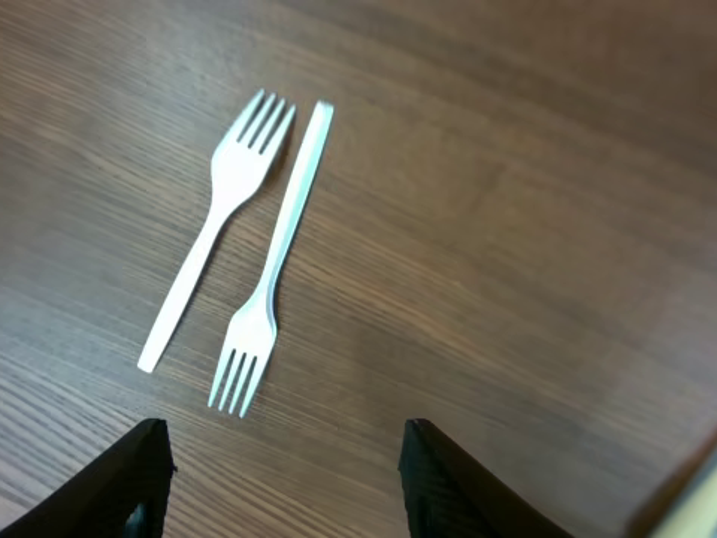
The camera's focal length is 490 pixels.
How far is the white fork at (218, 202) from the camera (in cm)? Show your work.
True span ≈ 13.4 cm
Opposite edges: (157, 316), (275, 98)
Span in the image = sqrt((275 - 157)^2 + (316 - 98)^2) = 248 px
Distance = focal length * true span / span in the image = 490 * 13.4 / 248 = 26.5 cm
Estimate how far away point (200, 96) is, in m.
0.25
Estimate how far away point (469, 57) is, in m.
0.24
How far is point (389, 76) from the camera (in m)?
0.24
